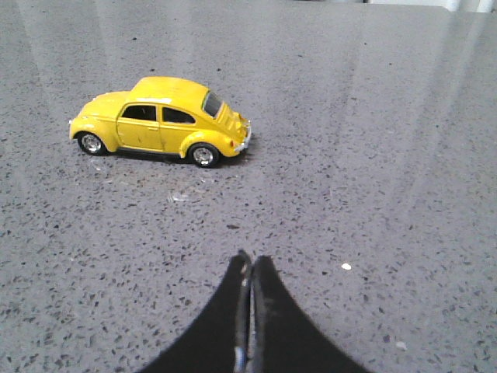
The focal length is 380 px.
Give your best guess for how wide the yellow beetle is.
About 4.8 centimetres.

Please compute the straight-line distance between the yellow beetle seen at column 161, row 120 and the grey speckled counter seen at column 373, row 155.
approx 13.5 centimetres

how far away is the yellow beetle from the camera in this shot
Roughly 22.1 centimetres.

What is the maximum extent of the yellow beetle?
Roughly 10.6 centimetres.

